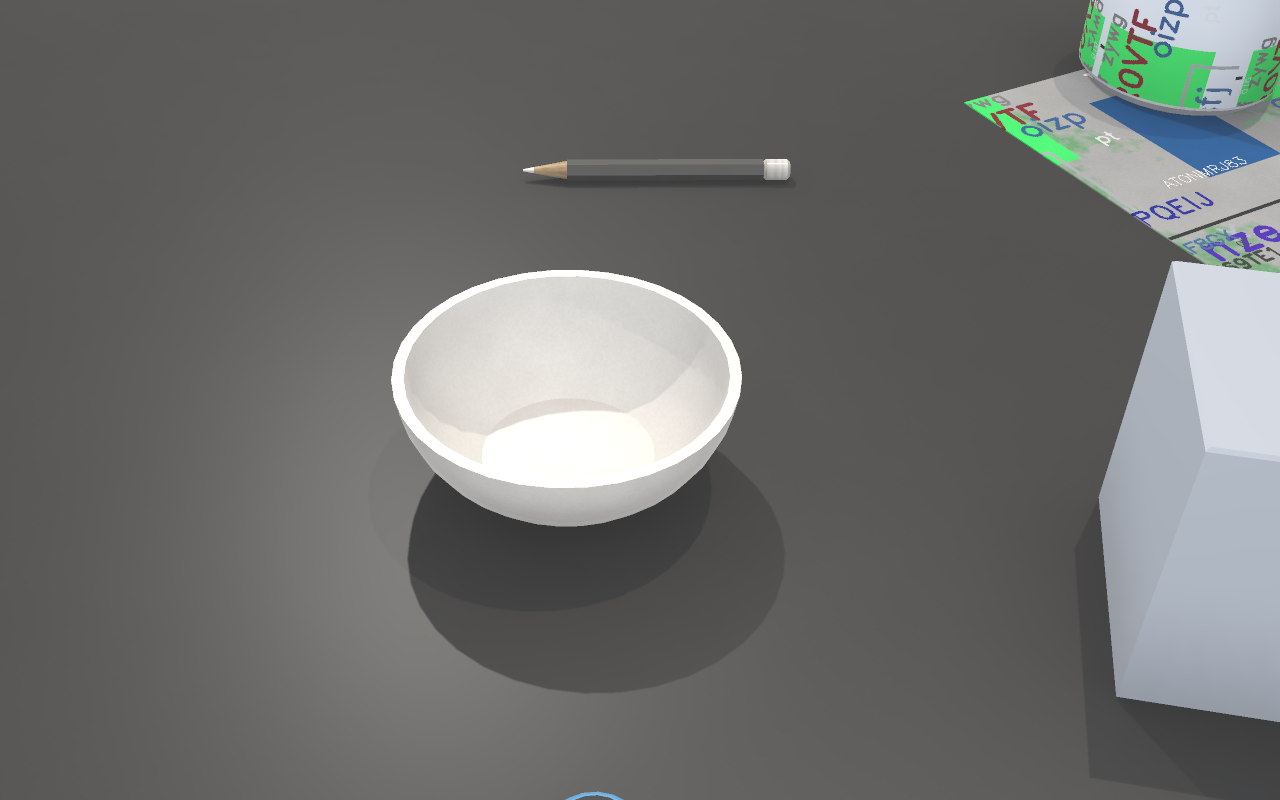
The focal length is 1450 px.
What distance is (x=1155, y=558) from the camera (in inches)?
12.02

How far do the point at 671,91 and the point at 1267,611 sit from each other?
12.33 inches

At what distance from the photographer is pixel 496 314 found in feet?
1.28

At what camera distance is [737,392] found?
1.163 feet

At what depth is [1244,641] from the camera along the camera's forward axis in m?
0.31

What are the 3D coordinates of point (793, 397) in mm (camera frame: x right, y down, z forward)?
(43, -1, 404)

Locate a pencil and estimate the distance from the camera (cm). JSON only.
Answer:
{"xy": [666, 169], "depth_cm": 48.8}

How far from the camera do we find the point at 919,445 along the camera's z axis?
0.39m

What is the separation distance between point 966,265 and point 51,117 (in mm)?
324

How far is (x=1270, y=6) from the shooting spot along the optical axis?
1.663ft

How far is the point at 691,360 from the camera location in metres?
0.38

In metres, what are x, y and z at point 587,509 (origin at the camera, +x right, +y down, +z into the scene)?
(-0.012, 0.025, 0.334)

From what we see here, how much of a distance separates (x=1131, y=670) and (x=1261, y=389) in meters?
0.07

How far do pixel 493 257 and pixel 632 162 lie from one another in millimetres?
66

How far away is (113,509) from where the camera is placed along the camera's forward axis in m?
0.36

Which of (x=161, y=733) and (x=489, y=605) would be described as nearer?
(x=161, y=733)

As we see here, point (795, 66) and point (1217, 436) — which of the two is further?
point (795, 66)
